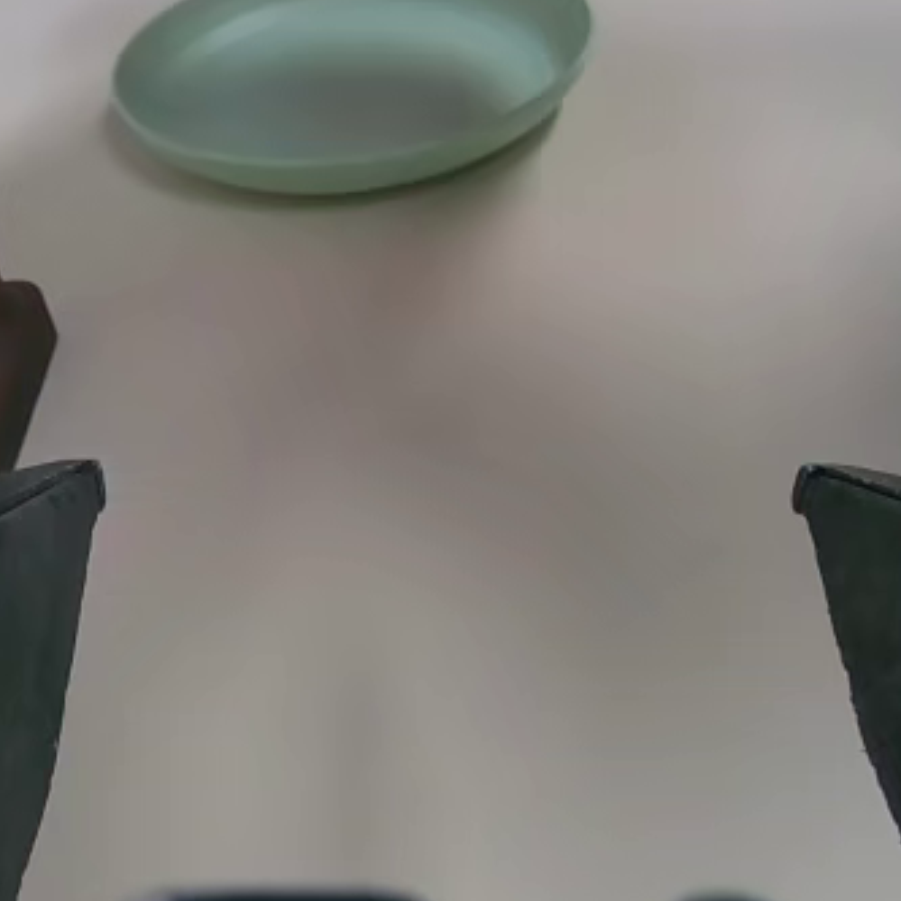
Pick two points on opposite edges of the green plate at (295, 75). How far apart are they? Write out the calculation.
Actual size ≈ 18.2 cm
Endpoints: (111, 91), (586, 51)
Apparent size = sqrt((586 - 111)^2 + (91 - 51)^2) = 477 px
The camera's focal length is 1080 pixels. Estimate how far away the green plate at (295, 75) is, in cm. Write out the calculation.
Distance = focal length * actual size / apparent size = 1080 * 18.2 / 477 = 41.2 cm
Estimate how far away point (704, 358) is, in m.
0.29
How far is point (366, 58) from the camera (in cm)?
44.5
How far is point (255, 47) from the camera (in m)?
0.47
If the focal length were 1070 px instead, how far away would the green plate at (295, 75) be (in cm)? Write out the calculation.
Distance = focal length * actual size / apparent size = 1070 * 18.2 / 477 = 40.8 cm
